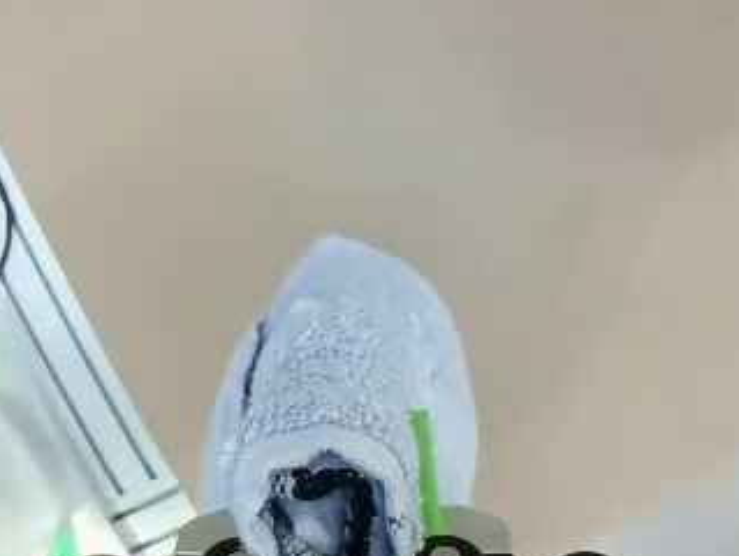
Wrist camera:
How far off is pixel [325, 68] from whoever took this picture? 44.5 cm
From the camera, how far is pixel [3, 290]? 59.7 cm
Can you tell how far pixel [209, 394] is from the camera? 46.4 cm
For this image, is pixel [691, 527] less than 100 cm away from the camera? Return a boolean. False
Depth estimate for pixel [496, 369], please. 46.6 cm
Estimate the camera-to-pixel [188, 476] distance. 47.1 cm
